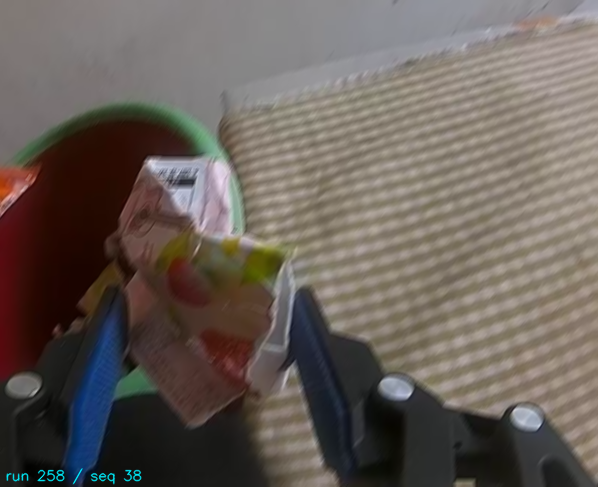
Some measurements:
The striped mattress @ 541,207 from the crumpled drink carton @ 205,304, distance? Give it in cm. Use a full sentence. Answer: A straight line from the striped mattress @ 541,207 to the crumpled drink carton @ 205,304 would be 23.1 centimeters long.
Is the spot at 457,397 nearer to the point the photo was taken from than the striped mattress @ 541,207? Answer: yep
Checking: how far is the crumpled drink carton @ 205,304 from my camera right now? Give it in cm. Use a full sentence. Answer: The range from the camera to the crumpled drink carton @ 205,304 is 10.8 centimeters.
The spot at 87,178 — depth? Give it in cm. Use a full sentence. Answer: Looking through the camera, the spot at 87,178 is about 37.3 centimeters away.
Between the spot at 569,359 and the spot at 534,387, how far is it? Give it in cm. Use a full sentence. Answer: The spot at 534,387 and the spot at 569,359 sit about 2.6 centimeters from each other.
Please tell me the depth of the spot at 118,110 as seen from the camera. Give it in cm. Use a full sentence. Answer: The z-distance from the camera to the spot at 118,110 is 32.1 centimeters.
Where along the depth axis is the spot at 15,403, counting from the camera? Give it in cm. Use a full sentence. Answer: The distance from the camera to the spot at 15,403 is 6.6 centimeters.
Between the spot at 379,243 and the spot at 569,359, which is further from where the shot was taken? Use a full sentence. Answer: Comparing the spot at 569,359 with the spot at 379,243, the object at greater depth is the spot at 379,243.
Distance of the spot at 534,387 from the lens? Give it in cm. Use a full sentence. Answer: The camera is separated from the spot at 534,387 by 21.3 centimeters.
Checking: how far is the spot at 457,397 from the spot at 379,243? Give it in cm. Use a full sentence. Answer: The spot at 457,397 and the spot at 379,243 sit about 10.0 centimeters from each other.
